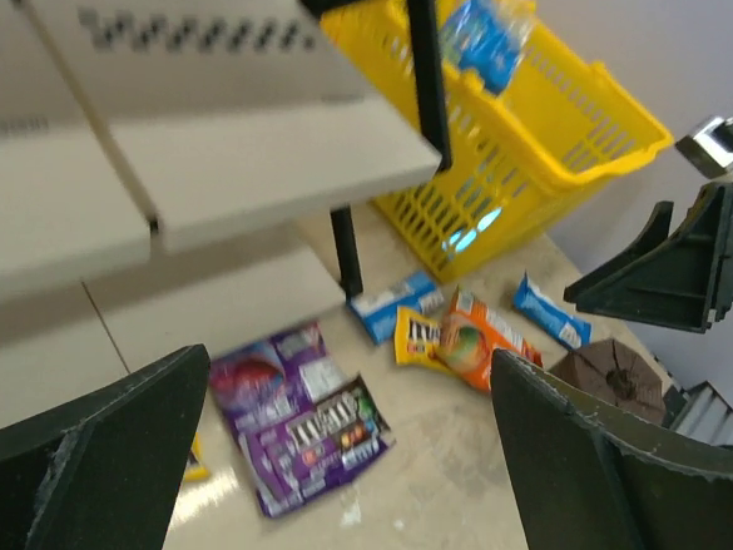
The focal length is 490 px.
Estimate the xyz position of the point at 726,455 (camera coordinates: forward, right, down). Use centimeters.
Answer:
(7.1, 5.4, 2.7)

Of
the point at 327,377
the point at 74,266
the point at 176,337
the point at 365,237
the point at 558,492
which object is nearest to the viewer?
the point at 558,492

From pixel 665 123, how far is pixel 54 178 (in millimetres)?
761

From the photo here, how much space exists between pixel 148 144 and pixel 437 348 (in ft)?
1.198

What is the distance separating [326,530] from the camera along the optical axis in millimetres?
422

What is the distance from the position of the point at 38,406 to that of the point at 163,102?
246 millimetres

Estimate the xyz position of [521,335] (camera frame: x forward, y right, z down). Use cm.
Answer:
(66.2, 21.2, 8.2)

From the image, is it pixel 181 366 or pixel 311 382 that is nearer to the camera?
pixel 181 366

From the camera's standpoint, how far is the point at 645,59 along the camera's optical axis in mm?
689

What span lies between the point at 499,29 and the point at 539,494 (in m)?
0.578

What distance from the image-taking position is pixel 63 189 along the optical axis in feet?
0.806

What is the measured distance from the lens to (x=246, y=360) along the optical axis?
1.484 feet

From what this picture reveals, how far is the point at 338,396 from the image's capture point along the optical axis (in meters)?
0.461

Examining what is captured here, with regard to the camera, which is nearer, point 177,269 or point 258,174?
point 258,174

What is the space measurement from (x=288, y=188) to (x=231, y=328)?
0.677 ft

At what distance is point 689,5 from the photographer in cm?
63.7

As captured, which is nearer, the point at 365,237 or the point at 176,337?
the point at 176,337

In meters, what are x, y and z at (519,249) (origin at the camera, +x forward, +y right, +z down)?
(0.774, 0.243, -0.040)

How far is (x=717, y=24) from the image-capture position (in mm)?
622

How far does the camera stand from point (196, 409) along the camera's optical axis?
0.460 feet

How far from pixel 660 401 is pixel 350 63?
470 mm

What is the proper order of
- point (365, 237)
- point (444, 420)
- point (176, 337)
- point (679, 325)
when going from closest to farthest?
point (679, 325), point (176, 337), point (444, 420), point (365, 237)

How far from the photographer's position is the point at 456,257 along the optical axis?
0.607 m
